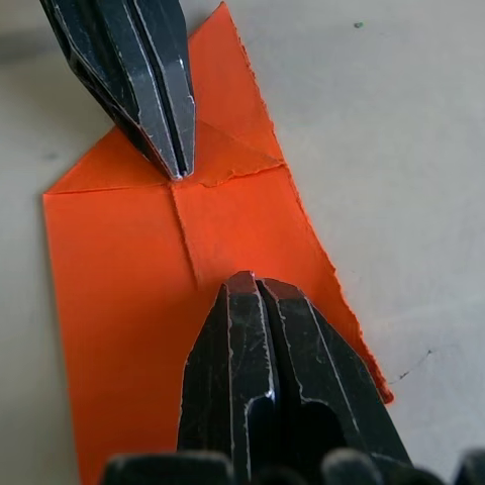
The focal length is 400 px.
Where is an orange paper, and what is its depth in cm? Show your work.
Position in the image: (146, 247)
Endpoints: (57, 307), (300, 204)
Size in the image = sqrt((300 - 57)^2 + (307 - 204)^2) = 264 px
Actual size: about 7.2 cm
Depth = focal length * actual size / size in the image = 400 * 7.2 / 264 = 10.9 cm
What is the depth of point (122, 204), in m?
0.113
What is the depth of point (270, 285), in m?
0.090
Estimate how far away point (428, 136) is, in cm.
13.4
